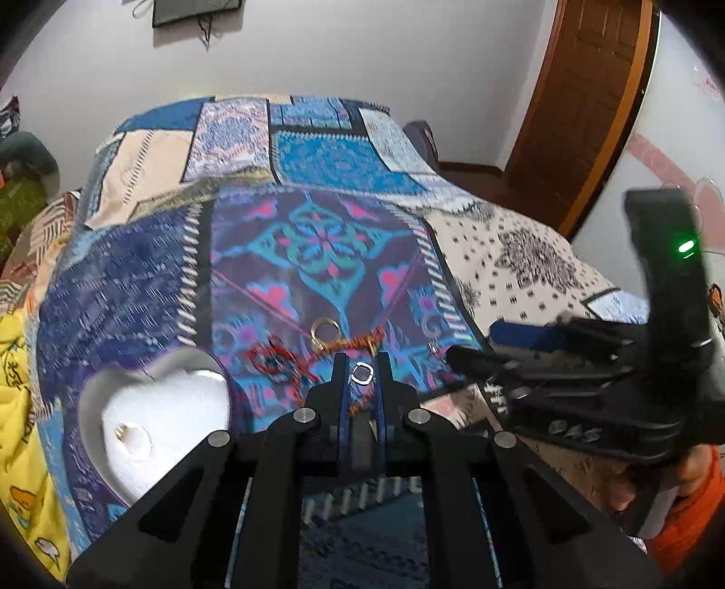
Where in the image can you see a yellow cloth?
(18, 385)

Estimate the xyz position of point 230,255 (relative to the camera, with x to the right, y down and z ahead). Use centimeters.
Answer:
(-10.2, -2.8, 19.5)

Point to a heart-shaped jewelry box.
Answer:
(154, 417)

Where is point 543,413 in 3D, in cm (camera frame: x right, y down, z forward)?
(6.9, 4.7, 8.3)

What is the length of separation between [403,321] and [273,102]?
2.166 ft

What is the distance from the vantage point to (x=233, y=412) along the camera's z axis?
11.0 cm

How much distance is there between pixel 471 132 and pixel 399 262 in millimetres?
1883

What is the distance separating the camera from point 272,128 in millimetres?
494

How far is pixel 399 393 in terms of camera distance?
3.68 inches

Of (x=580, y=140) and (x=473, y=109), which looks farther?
(x=473, y=109)

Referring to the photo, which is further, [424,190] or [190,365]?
[424,190]

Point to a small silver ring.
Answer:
(361, 374)

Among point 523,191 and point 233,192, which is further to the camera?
point 523,191

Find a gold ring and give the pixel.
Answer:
(123,431)

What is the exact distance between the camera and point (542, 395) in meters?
0.09

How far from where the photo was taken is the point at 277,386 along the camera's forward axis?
0.16 metres

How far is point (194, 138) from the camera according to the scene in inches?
17.15

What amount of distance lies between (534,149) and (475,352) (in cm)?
206.3

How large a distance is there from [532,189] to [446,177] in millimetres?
654

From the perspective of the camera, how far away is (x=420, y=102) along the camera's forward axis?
1319 millimetres

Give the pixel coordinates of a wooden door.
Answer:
(585, 100)

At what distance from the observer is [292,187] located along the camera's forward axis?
0.919 ft
